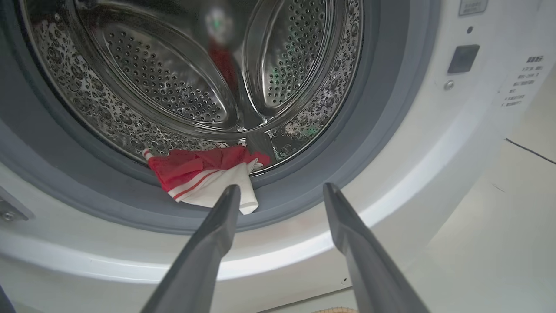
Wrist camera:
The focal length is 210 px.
Depth check: which is nearer the camera, the spot at (142, 228) or the spot at (201, 167)?
Answer:
the spot at (142, 228)
Check which of the spot at (55, 173) and the spot at (140, 226) is farther from the camera.
Answer:
the spot at (140, 226)
Judging by depth only, is the spot at (177, 213) nearer to the viewer than the spot at (295, 268)? Yes or no?
Answer:
yes
In three-dimensional space, how far apart are the spot at (201, 167) and the spot at (142, 228)?
Answer:
9.6 cm
How far from the spot at (177, 213) is the spot at (295, 268)?
Answer:
17.2 cm
